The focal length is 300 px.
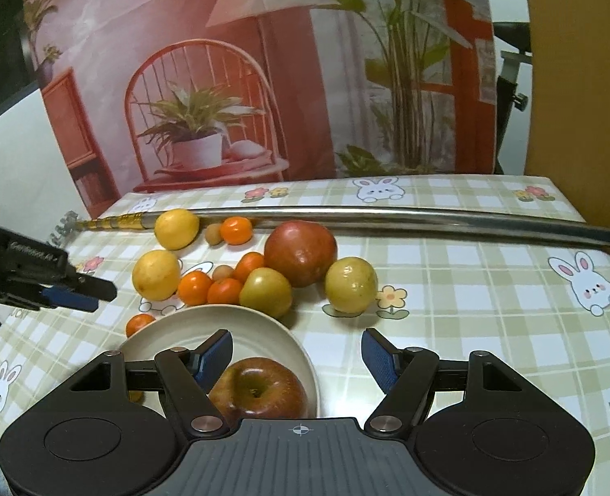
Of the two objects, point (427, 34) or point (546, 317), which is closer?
point (546, 317)

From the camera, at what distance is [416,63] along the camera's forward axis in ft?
1.70

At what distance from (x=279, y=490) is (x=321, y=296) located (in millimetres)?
254

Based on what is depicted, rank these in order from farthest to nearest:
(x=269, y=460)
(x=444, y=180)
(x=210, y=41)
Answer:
1. (x=210, y=41)
2. (x=444, y=180)
3. (x=269, y=460)

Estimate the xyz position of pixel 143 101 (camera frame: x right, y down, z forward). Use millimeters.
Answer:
(-403, -378, 638)

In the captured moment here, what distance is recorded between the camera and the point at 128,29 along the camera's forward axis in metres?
0.51

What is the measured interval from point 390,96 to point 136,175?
70.1cm

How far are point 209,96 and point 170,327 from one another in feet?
1.86

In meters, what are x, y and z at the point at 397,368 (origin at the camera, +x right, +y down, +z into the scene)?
(0.032, 0.040, 0.095)

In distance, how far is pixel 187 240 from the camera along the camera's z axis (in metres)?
0.39

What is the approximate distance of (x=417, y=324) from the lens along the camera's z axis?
0.800 feet

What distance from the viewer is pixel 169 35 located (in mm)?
530

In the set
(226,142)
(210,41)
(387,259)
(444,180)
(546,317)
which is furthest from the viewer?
(226,142)

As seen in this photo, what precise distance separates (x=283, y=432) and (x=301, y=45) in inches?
26.14

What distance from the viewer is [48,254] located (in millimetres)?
163

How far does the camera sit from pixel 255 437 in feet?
0.17

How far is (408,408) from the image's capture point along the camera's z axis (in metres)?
0.06

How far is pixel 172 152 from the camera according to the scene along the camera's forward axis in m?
0.72

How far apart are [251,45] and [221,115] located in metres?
0.18

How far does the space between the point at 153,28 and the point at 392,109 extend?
1.917 feet

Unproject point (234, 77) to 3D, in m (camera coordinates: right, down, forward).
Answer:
(-0.153, -0.379, 0.594)

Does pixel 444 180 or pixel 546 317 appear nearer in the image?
pixel 546 317

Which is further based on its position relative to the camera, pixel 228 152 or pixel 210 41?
pixel 228 152
